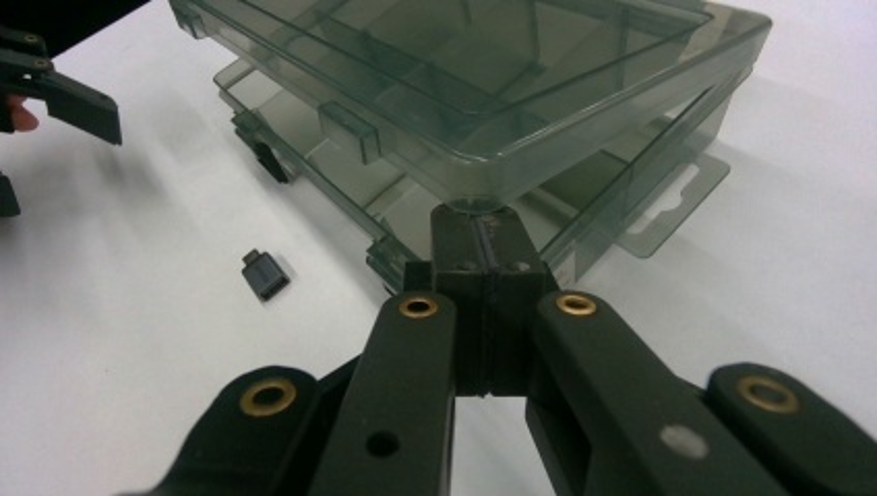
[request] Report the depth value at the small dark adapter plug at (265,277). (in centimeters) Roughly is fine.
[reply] 19
